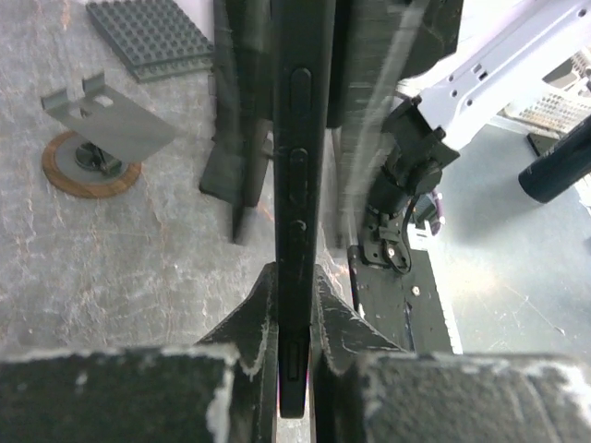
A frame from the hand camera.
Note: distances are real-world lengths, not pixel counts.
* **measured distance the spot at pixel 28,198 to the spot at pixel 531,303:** 24.2 inches
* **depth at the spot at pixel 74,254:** 14.7 inches
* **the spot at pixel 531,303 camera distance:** 21.1 inches
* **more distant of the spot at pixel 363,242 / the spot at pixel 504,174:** the spot at pixel 504,174
